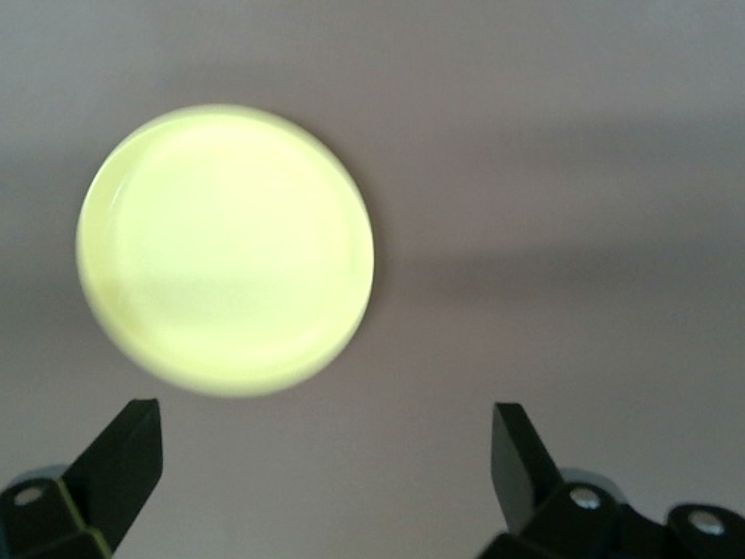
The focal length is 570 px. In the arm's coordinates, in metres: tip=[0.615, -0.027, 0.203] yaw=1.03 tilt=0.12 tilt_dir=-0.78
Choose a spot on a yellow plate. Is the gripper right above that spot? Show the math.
Yellow plate: at (226, 238)
Where the gripper would land: (358, 235)
Error right in the image ≈ -0.085 m
Error up in the image ≈ -0.003 m
Image right, in the arm's axes = (cos(yaw), sin(yaw)) = (cos(1.03), sin(1.03)) = (0.515, 0.857)
Image up, in the arm's axes = (-sin(yaw), cos(yaw)) = (-0.857, 0.515)
Move = error right × image right + error up × image up = -0.085 × (0.515, 0.857) + (-0.003) × (-0.857, 0.515) = (-0.041, -0.074) m
Goal = tip + move = (0.615, -0.027) + (-0.041, -0.074) = (0.574, -0.101) m
Distance to move = √((-0.041)² + (-0.074)²) = 0.085 m
Lined up (within 0.02 m)? 0.085 ≥ 0.02, so no
